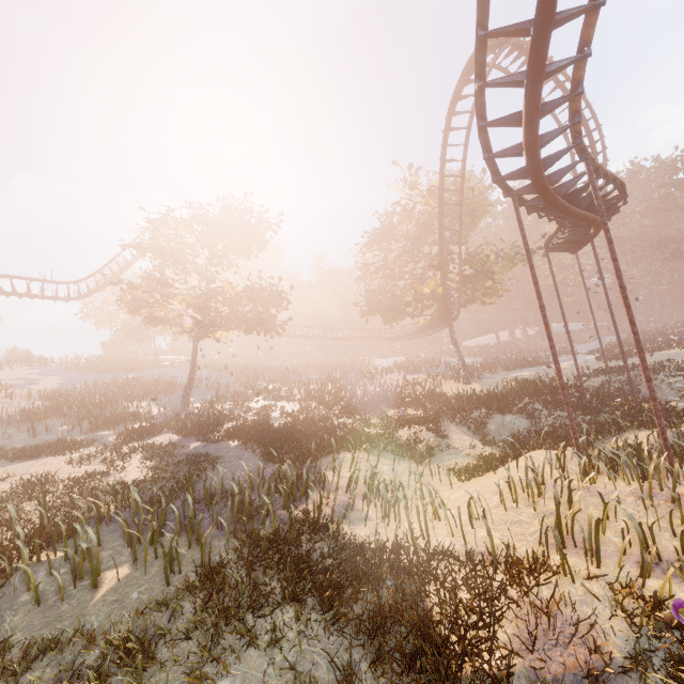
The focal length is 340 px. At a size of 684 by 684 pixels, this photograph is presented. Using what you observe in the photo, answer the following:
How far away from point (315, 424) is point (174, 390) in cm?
1628

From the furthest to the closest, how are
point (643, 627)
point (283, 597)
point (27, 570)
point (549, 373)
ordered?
point (549, 373)
point (27, 570)
point (283, 597)
point (643, 627)

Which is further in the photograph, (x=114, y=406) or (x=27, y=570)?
(x=114, y=406)

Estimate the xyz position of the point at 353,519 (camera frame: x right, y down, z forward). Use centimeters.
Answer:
(32, 514, 988)

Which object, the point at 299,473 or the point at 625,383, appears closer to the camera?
the point at 299,473

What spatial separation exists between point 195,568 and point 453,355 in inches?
2187

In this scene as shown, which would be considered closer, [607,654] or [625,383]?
[607,654]

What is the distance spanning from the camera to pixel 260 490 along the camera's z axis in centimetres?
1166

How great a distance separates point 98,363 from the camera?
45219 millimetres

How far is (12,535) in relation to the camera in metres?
9.82

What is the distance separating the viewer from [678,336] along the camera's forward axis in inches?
1570

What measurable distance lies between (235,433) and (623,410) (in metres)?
20.4

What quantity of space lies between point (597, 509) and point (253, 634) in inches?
325

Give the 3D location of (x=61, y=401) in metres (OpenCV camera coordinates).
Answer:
(-20.84, 4.41, 25.41)

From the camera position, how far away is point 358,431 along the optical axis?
1870 centimetres

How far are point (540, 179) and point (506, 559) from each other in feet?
30.6

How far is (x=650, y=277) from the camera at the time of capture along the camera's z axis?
76.2 metres

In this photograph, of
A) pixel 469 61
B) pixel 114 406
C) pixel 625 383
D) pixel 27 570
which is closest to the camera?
pixel 27 570

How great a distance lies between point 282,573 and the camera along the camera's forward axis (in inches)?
284

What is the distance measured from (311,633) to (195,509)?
6152 millimetres

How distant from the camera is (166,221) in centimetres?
2212

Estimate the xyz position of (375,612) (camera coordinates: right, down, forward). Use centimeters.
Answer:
(61, 494, 624)

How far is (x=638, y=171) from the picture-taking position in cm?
7312
